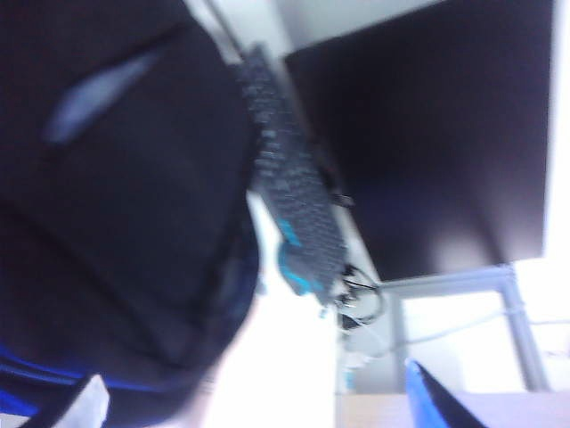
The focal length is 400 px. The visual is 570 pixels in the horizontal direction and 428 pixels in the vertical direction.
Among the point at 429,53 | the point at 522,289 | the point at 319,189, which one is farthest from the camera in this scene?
the point at 522,289

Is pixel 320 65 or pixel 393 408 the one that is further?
pixel 393 408

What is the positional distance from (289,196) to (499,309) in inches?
25.08

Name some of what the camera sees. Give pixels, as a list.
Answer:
- backpack (115, 195)

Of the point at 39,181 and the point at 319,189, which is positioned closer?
the point at 39,181

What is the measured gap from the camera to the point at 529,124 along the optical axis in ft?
1.807

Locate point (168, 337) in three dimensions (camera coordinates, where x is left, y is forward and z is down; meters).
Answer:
(0.062, 0.204, 0.061)

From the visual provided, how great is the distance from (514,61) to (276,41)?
30.5 centimetres

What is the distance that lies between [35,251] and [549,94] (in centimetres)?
58.2

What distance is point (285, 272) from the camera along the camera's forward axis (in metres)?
0.590

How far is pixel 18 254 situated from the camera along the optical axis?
145mm

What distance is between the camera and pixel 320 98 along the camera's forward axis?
558 millimetres

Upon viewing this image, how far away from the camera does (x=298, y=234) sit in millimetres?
635

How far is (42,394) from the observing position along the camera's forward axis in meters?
0.166

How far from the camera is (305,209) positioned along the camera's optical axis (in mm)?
647

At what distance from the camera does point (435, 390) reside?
8.2cm

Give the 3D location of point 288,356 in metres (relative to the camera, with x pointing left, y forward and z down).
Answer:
(0.006, 0.580, 0.202)

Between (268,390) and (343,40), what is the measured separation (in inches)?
17.41
